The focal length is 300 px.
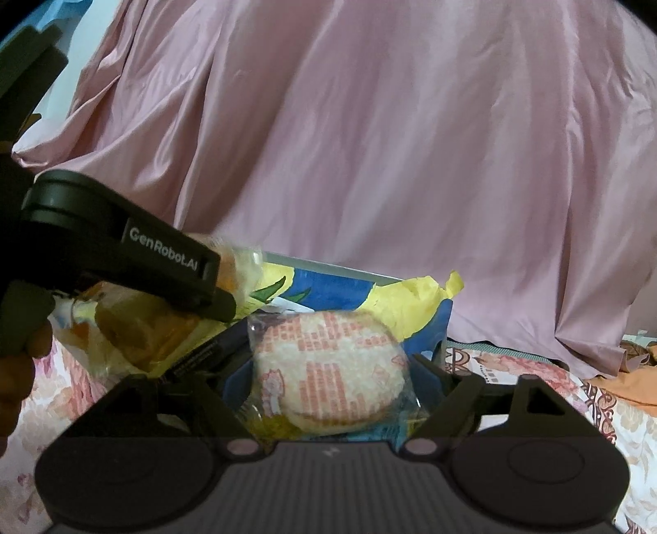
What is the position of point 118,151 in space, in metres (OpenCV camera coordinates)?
(-0.283, -0.175, 0.298)

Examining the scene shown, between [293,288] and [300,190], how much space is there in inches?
6.64

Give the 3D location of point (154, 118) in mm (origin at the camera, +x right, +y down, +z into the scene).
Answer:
(-247, -231, 321)

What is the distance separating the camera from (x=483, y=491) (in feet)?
0.127

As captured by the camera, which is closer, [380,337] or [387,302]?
[380,337]

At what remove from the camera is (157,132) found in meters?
0.334

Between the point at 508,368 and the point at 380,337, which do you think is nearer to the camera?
the point at 380,337

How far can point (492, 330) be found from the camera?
37.5 centimetres

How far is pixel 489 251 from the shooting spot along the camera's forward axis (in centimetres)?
39.8

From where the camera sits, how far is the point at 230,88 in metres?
0.332

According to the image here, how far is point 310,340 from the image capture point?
12.1cm

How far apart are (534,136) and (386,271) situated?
29.8 centimetres

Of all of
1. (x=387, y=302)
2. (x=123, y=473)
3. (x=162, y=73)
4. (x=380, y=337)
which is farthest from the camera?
(x=162, y=73)

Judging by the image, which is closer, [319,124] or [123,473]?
[123,473]

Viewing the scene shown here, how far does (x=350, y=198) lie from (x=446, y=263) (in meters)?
0.165

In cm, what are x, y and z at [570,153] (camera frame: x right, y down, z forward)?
(38.1, -21.1, 34.1)

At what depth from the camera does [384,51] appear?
31.9 cm

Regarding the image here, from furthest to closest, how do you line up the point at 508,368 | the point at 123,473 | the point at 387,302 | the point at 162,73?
the point at 162,73 > the point at 387,302 > the point at 508,368 > the point at 123,473

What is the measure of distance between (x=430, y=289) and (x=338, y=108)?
0.963 feet

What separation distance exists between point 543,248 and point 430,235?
7.54 inches

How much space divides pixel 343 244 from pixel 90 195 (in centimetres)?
36.9

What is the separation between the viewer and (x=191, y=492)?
39mm

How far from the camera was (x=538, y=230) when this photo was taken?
37.6cm
